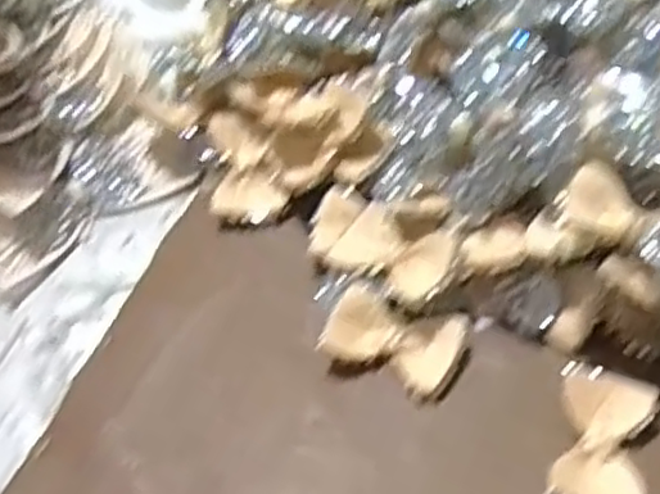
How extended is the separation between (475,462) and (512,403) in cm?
4.3

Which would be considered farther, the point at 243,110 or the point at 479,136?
the point at 243,110

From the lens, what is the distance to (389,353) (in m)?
0.49

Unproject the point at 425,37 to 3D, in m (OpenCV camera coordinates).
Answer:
(0.064, -0.136, 0.547)

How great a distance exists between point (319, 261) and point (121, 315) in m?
0.14

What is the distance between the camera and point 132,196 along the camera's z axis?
624mm

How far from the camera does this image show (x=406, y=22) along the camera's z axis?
1.795 ft

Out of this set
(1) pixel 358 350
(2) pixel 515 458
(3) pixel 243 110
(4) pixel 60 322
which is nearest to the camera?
(2) pixel 515 458

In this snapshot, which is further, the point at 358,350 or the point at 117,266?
the point at 117,266

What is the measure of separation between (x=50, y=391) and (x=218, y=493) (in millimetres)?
140

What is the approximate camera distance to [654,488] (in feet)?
1.38

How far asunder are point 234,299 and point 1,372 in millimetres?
154

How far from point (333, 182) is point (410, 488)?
0.728 feet

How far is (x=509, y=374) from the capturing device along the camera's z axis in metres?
0.48

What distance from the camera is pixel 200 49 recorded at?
0.67m

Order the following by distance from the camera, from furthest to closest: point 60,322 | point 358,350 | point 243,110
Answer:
1. point 243,110
2. point 60,322
3. point 358,350

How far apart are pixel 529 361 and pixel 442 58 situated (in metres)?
0.21

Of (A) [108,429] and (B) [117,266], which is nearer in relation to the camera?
(A) [108,429]

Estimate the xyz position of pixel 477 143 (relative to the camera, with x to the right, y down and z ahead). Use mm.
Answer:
(91, -63, 501)

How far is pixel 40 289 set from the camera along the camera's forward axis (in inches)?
22.72

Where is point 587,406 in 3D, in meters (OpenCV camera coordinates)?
(0.148, 0.091, 0.447)

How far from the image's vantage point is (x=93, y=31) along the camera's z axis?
26.54 inches

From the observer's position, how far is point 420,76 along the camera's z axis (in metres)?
0.55
